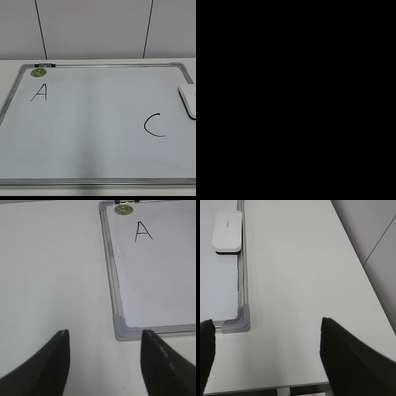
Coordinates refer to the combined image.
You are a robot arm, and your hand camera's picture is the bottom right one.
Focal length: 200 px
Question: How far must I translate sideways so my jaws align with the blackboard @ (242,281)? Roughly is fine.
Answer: Left by 5 centimeters

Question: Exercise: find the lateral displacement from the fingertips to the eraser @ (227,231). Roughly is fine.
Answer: Left by 8 centimeters

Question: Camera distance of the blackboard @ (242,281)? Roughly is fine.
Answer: Roughly 40 centimeters

